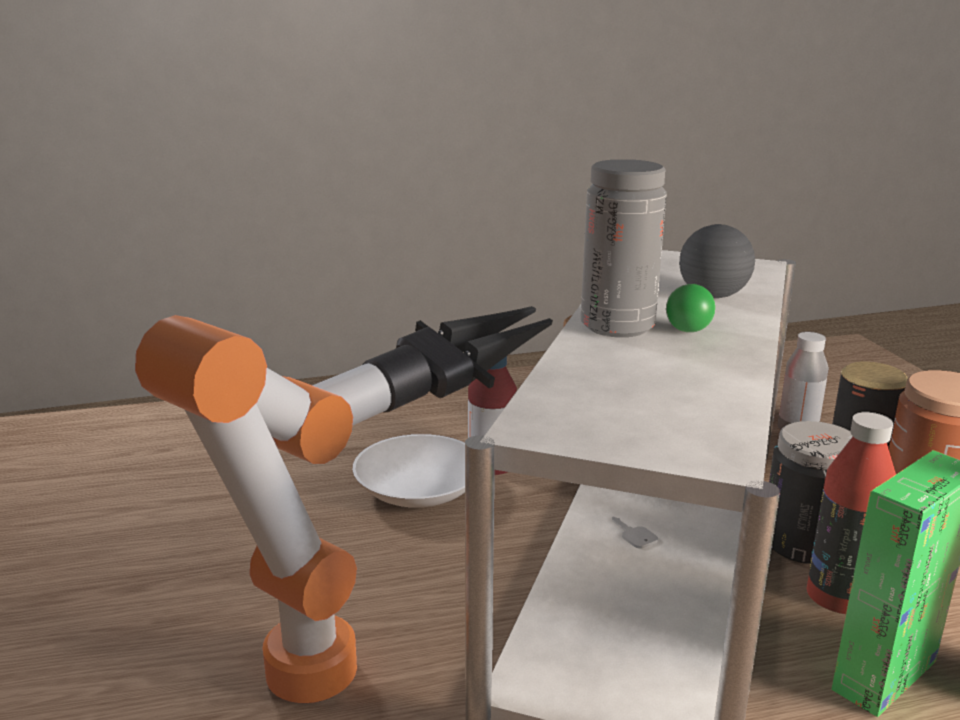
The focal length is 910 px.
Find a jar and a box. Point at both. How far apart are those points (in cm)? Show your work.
Jar: pixel (623, 247), depth: about 70.6 cm
Box: pixel (901, 583), depth: about 62.3 cm
Offset across the image: about 29.8 cm
Depth offset = 70.6 - 62.3 = 8.3 cm
Straight-line distance = sqrt(offset across the image^2 + depth offset^2) = sqrt(29.8^2 + 8.3^2) = 30.9 cm
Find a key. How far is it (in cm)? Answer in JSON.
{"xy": [636, 535], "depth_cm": 84.5}
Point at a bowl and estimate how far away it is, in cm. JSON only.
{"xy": [413, 470], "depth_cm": 98.8}
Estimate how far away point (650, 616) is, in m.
0.74
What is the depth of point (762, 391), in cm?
64.5
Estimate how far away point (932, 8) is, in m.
3.54
